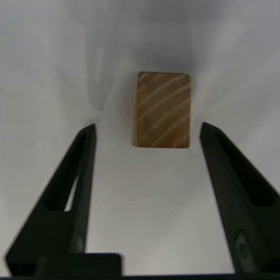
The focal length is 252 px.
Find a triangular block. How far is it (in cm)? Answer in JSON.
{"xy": [163, 109], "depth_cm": 11.4}
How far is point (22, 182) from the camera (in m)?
0.175
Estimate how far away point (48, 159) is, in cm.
15.8
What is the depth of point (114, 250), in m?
0.272
